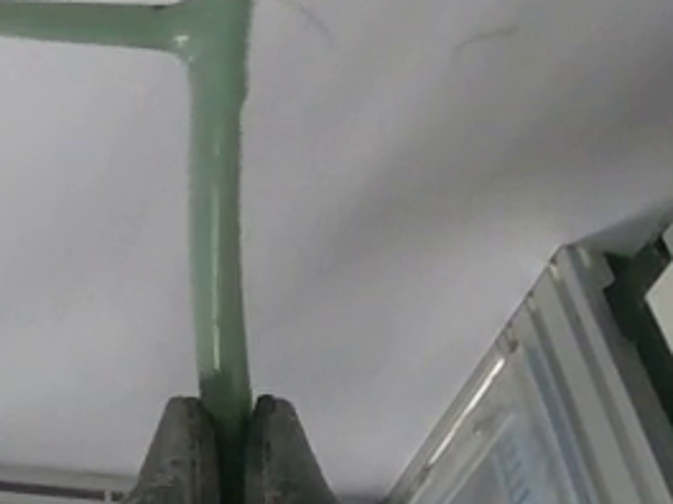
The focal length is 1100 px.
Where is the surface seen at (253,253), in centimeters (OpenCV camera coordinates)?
(-5.0, 0.1, 65.0)

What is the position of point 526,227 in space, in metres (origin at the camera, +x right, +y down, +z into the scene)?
(0.111, -0.014, 0.669)

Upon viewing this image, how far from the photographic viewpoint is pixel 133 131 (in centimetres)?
57.5

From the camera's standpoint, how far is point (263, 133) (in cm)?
58.9

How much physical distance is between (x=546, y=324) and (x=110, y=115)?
0.294 metres

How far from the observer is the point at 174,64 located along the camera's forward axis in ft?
1.810

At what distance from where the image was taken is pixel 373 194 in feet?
2.074

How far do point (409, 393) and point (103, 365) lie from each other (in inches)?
8.36

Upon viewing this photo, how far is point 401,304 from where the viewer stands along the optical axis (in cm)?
70.1

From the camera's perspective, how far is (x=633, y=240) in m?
0.688

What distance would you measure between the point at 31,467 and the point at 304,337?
224 millimetres

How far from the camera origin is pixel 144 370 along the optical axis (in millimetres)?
706

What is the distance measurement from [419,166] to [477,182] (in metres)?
0.038

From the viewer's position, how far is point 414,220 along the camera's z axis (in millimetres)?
650

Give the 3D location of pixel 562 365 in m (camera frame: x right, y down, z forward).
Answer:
(0.131, 0.067, 0.659)

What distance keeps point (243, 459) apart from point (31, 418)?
2.117 ft

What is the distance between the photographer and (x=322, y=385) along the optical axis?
0.745m

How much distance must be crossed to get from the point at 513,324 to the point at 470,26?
22.7 centimetres
